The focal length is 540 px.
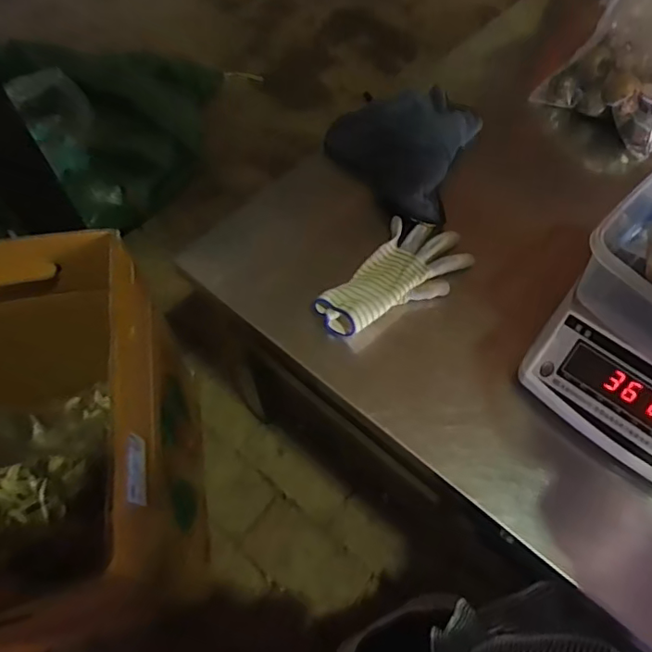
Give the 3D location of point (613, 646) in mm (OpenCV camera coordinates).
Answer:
(294, 324, 545)

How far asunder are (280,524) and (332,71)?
1.353 meters

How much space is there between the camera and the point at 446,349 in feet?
2.117

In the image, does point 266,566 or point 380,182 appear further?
point 266,566

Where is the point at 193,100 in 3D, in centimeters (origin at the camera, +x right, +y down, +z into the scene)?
(-37.7, -65.8, 156.7)

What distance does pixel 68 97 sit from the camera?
1409mm

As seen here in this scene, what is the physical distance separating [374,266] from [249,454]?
0.633 metres

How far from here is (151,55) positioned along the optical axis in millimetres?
1619

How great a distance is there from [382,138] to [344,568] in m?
0.797

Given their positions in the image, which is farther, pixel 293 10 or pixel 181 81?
pixel 293 10

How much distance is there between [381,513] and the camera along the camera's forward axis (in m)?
1.125

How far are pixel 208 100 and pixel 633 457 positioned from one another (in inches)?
57.64

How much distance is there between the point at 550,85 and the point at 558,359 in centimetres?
53.5

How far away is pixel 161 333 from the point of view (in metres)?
0.894

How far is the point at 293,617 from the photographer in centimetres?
103.2

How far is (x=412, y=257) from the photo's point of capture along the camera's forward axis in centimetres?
68.1

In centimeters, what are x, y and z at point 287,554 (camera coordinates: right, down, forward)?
(-6.4, 42.9, 109.8)

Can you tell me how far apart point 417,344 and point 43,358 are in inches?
29.62

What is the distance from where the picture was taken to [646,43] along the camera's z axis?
2.721 feet

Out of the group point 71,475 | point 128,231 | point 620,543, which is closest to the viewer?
point 620,543

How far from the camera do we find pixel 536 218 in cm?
73.7

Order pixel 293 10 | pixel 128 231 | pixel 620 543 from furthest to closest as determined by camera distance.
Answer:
pixel 293 10, pixel 128 231, pixel 620 543

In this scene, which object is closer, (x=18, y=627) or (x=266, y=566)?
(x=18, y=627)
